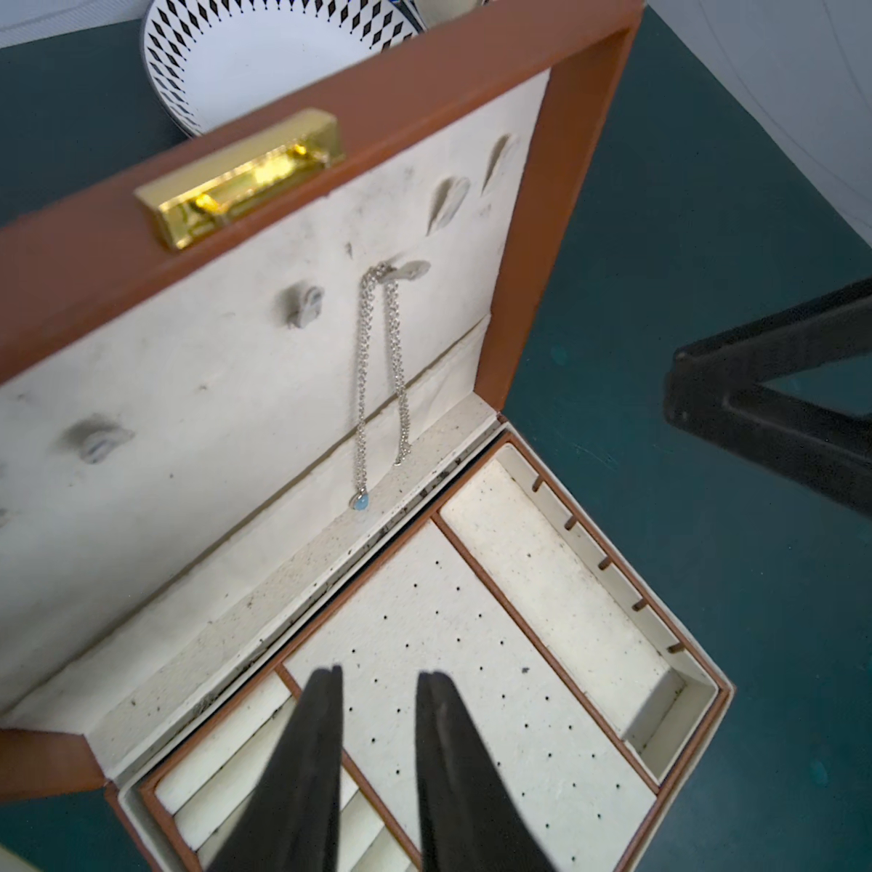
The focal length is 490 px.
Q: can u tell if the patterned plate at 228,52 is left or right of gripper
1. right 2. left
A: 2.
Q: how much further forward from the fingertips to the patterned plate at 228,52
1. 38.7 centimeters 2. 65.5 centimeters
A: 1.
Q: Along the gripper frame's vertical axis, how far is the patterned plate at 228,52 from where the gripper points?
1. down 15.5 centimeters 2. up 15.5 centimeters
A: 2.
